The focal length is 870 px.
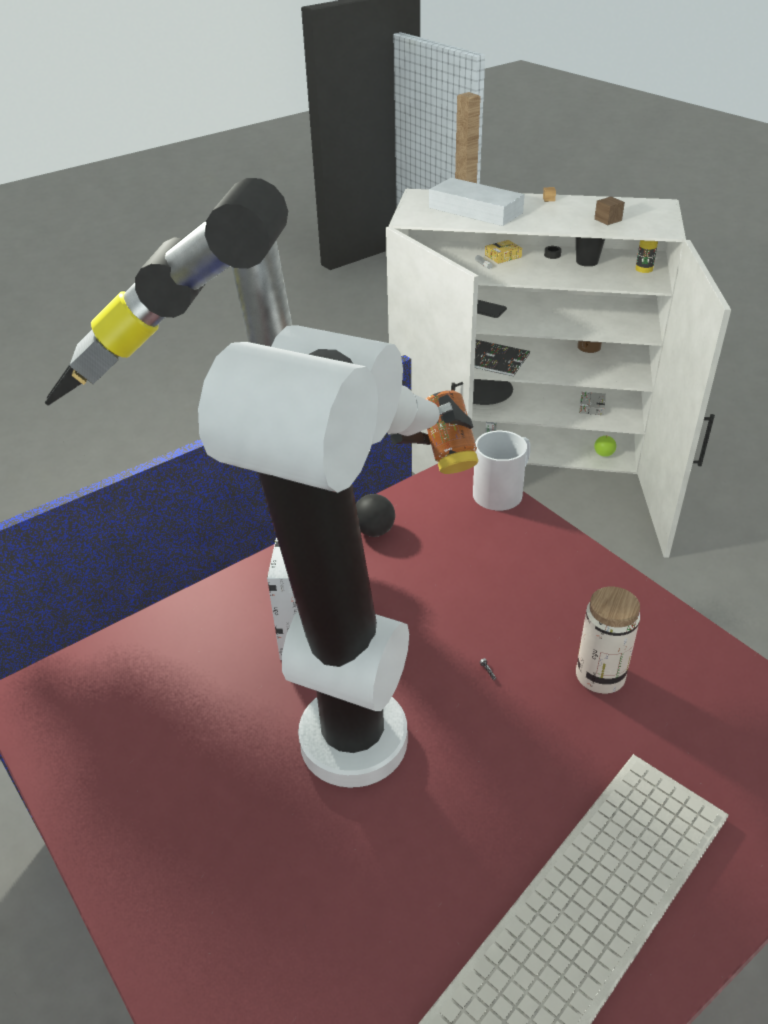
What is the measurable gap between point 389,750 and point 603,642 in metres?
0.313

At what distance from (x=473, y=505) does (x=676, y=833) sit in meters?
0.665

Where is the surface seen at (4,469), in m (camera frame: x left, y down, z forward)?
(1.214, -0.136, 2.793)

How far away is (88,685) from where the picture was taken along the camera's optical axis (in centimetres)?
125.4

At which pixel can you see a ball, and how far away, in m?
(375, 515), 1.434 m

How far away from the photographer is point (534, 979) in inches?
36.20

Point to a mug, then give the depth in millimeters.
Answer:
[497,475], 1478 millimeters

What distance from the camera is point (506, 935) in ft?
3.124

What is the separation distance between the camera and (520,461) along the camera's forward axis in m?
1.473

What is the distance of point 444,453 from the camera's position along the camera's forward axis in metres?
1.203

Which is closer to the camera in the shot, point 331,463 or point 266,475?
point 331,463

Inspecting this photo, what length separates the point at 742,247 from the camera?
12.883 feet

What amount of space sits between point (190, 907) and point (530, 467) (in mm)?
1947

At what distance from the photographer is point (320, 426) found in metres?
0.694

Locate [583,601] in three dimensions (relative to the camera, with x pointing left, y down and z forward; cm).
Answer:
(-31.0, 13.9, 135.5)

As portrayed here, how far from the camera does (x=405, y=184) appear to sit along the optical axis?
378.5 cm

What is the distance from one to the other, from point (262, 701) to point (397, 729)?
207 millimetres

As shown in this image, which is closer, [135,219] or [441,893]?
[441,893]

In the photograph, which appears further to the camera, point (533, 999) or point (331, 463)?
point (533, 999)
